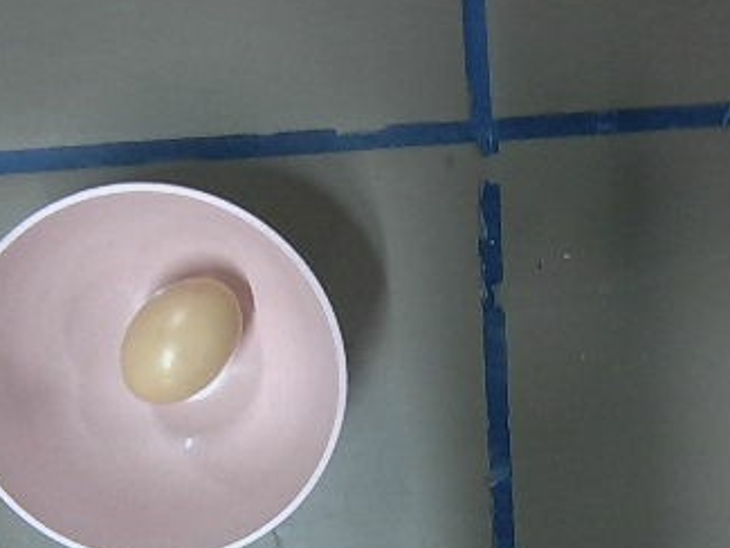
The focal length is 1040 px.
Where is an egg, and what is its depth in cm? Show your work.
Pixel: (178, 342)
Opposite edges: (131, 389), (229, 291)
Size in the image = √((229 − 131)² + (389 − 291)²) = 139 px
Physical size ≈ 5.8 cm
Distance = focal length × physical size ÷ size in the image = 1040 × 5.8 ÷ 139 = 43.4 cm
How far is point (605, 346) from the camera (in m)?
0.466
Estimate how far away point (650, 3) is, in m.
0.435
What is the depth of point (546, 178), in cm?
45.0
